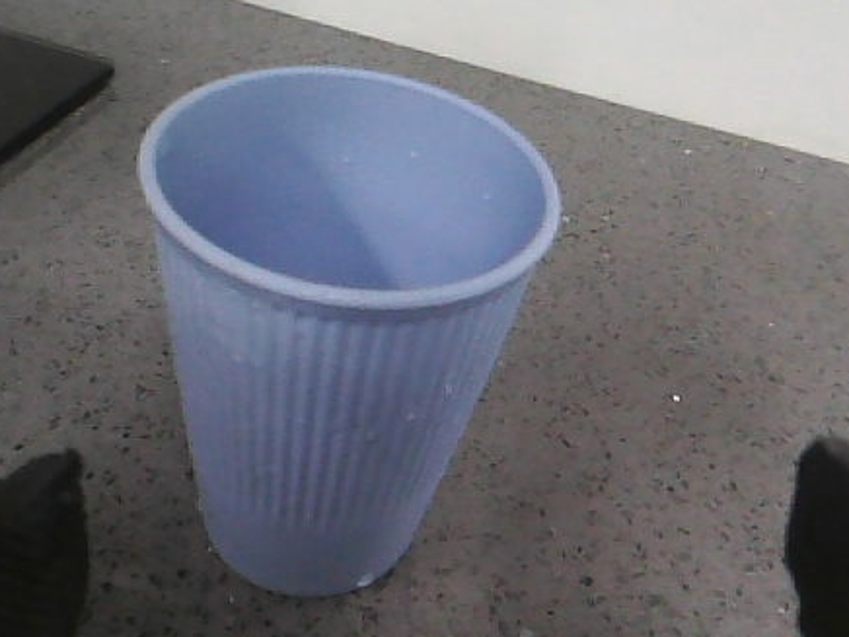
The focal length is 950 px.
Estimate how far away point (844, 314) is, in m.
0.369
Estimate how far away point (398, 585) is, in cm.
24.2
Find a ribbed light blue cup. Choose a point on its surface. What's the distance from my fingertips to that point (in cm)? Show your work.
Where the fingertips would meet: at (454, 515), depth ≈ 11.7 cm
Ribbed light blue cup: at (357, 223), depth ≈ 23.8 cm
Forward = object depth − fingertip depth = 23.8 − 11.7 = 12.1 cm
Right of the fingertips ≈ -2.4 cm
Down from the fingertips ≈ -4.0 cm
Straight-line distance = √(forward² + right² + down²) = √(12.1² + (-2.4)² + (-4.0)²) = 13.0 cm
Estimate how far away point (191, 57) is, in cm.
43.6
